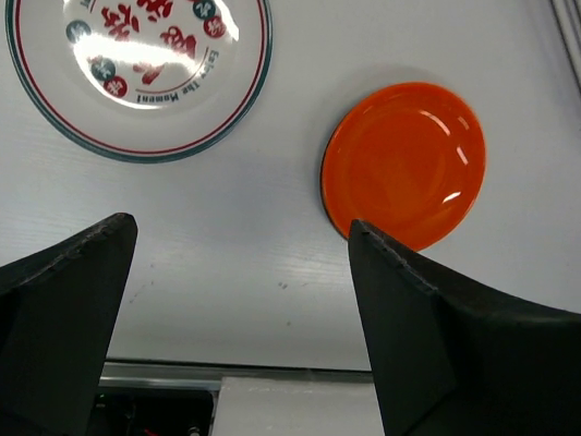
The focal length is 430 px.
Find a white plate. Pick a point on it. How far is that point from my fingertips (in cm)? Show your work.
Where the fingertips would meet: pixel (238, 226), depth ≈ 14.9 cm
White plate: pixel (138, 13), depth ≈ 30.2 cm
Ahead = object depth − fingertip depth = 30.2 − 14.9 = 15.3 cm
Right of the fingertips ≈ -7.7 cm
Down from the fingertips ≈ -13.4 cm
Total distance = √(ahead² + right² + down²) = √(15.3² + (-7.7)² + (-13.4)²) = 21.7 cm
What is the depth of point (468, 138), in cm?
37.5
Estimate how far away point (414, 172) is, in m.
0.381
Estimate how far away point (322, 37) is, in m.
0.345
